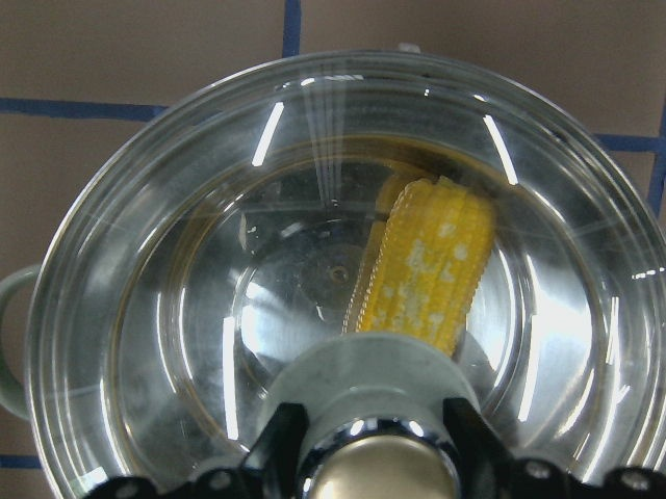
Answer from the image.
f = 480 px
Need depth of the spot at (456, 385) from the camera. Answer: 151 mm
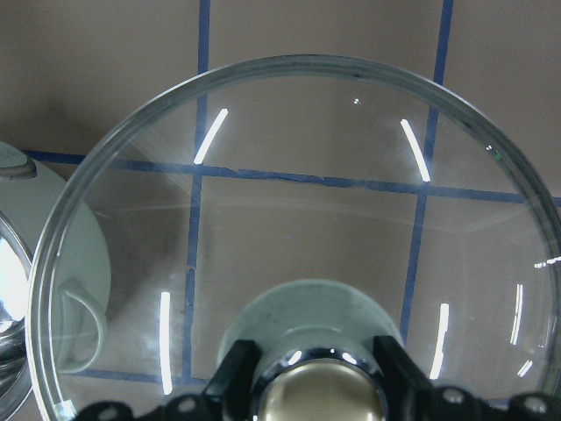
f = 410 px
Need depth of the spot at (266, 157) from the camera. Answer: 417 mm
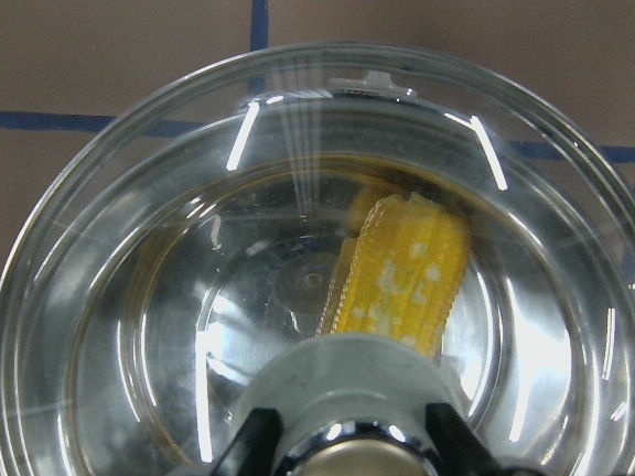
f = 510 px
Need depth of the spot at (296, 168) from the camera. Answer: 209 mm
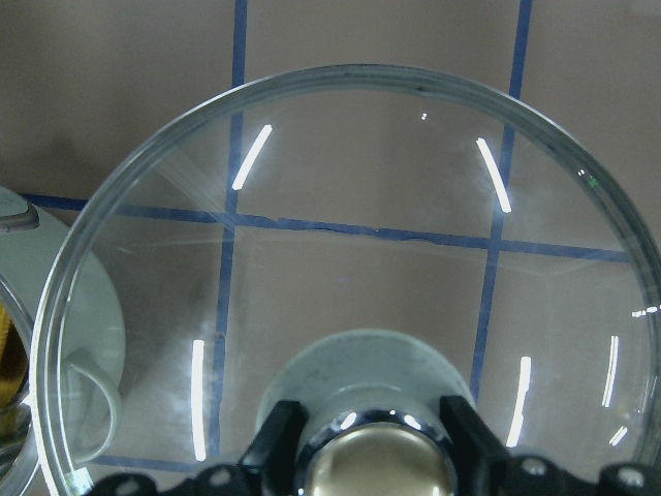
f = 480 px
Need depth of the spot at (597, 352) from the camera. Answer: 383 mm
